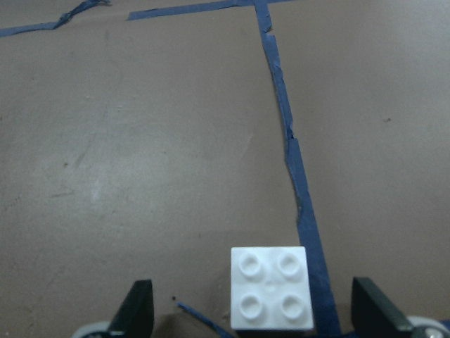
<question>fingertips to the block under 8 centimetres?</question>
<answer>yep</answer>
